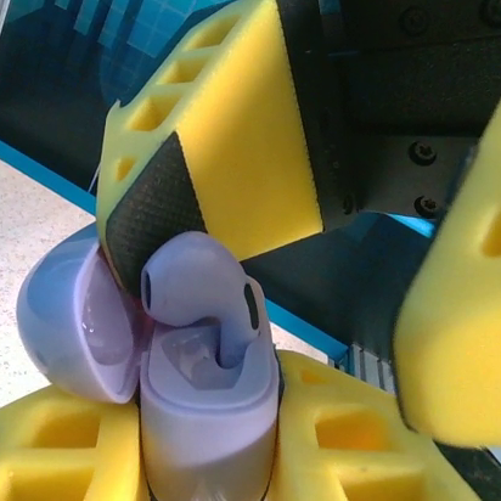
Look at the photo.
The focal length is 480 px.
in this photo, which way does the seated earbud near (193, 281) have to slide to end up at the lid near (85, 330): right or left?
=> left
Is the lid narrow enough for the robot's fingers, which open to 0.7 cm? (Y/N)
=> N
